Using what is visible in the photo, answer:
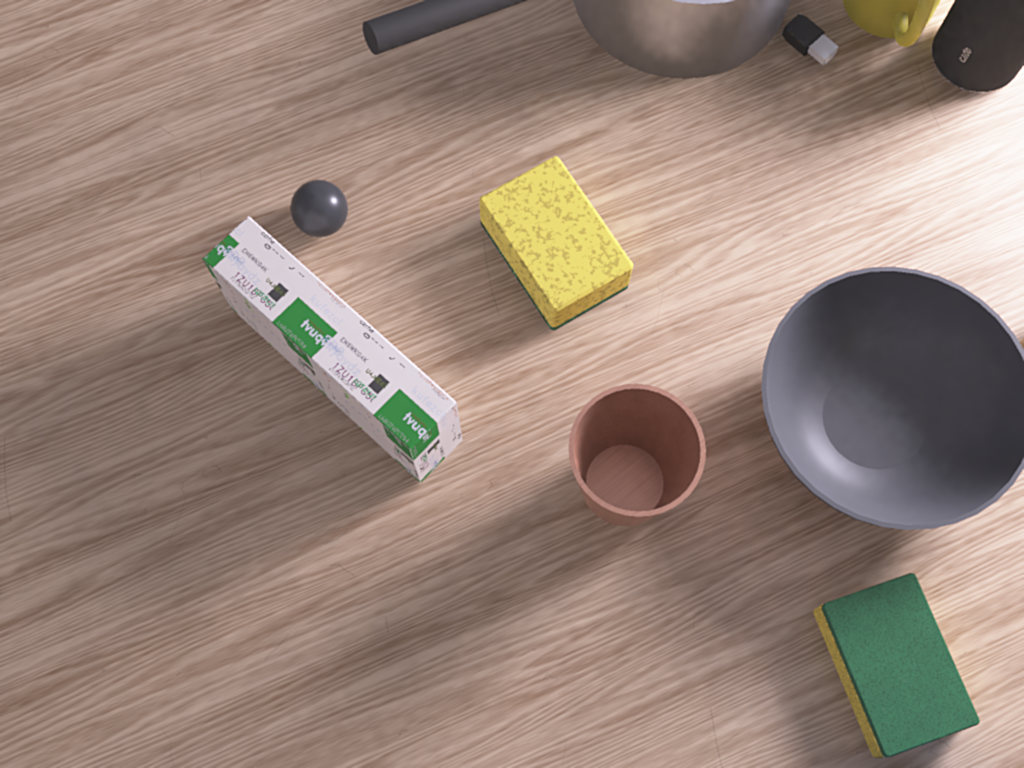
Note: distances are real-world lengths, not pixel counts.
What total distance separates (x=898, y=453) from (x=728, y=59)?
307 mm

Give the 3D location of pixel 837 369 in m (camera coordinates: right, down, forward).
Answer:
(0.220, -0.010, 0.824)

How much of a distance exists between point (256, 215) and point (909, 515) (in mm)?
486

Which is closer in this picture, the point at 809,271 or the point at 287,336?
the point at 287,336

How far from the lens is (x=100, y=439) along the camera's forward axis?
32.11 inches

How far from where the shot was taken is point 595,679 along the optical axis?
767mm

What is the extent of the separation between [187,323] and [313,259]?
97 millimetres

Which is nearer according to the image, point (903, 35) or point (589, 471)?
point (589, 471)

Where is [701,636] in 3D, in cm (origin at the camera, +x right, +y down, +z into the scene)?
(12.0, 16.0, 77.5)

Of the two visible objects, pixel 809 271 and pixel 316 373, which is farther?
pixel 809 271

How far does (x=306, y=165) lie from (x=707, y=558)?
0.395 m

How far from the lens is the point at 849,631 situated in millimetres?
747

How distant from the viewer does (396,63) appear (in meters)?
0.904

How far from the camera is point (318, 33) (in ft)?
2.992

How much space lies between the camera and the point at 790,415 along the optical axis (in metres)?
0.803

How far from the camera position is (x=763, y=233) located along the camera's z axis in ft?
2.823

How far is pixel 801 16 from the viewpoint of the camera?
35.35 inches
